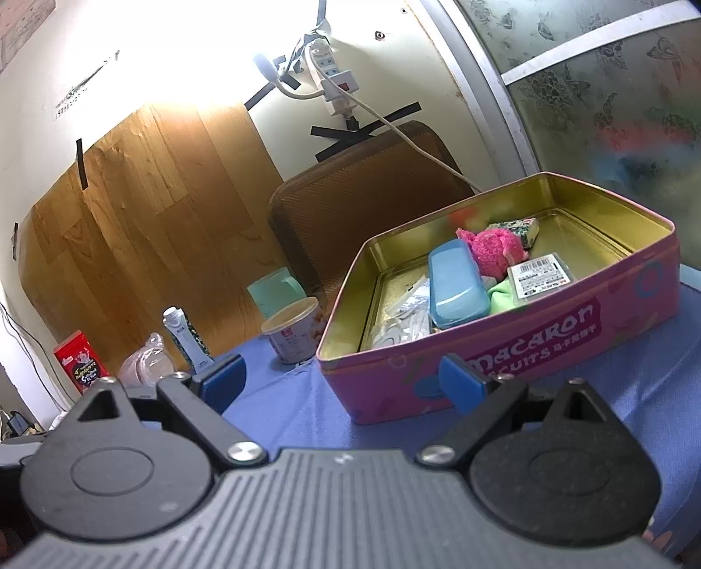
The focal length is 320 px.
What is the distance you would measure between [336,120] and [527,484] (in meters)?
0.646

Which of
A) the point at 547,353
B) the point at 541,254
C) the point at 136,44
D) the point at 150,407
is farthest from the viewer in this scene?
the point at 136,44

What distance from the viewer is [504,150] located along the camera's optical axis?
23.31 inches

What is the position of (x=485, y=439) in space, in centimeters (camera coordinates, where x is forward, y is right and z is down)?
(6.2, 3.3, 3.7)

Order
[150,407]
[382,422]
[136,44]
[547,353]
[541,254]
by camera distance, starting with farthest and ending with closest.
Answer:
[136,44] → [541,254] → [382,422] → [547,353] → [150,407]

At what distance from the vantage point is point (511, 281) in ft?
0.864

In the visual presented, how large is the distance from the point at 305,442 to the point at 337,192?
456mm

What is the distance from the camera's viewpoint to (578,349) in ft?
0.590

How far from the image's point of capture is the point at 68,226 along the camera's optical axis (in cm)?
57.3

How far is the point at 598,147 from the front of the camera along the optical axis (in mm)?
362

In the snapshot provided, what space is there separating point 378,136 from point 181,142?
1.315 ft

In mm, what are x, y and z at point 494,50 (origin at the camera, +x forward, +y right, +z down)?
(461, 295, -440)

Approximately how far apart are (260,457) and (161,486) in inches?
0.84

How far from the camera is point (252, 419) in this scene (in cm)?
32.4

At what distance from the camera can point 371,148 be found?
0.583 m

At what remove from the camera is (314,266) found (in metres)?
0.619

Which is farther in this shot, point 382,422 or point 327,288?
point 327,288

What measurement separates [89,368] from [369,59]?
0.902 meters

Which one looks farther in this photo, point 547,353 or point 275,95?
point 275,95

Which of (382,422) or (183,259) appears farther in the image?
(183,259)

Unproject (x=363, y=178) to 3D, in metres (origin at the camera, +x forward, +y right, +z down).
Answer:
(0.589, 0.040, -0.186)

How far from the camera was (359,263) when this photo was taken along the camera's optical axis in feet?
1.443

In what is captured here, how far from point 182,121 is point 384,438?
0.663m
